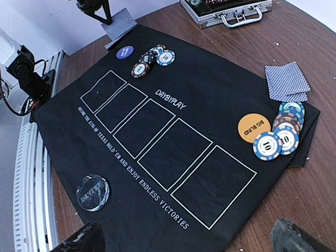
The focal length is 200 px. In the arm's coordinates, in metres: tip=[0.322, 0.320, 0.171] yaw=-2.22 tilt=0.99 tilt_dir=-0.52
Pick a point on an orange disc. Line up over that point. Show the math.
Orange disc: pixel (254, 128)
Spot straight below the gripper: (214, 239)
Gap right in the image: about 0.069 m
Gap up in the image: about 0.145 m
Image right, in the arm's axes = (cos(yaw), sin(yaw)) = (cos(-2.22), sin(-2.22)) = (-0.605, -0.797)
Image up, in the arm's axes = (-sin(yaw), cos(yaw)) = (0.797, -0.605)
Move = gap right * image right + gap up * image up = 0.069 * (-0.605, -0.797) + 0.145 * (0.797, -0.605) = (0.074, -0.143) m
Target = tip + move = (0.322, 0.320) + (0.074, -0.143) = (0.396, 0.177) m
Length of the move = sqrt(0.074^2 + (-0.143)^2) = 0.161 m
Lined up to begin with (within 0.02 m)? 0.161 >= 0.02, so no
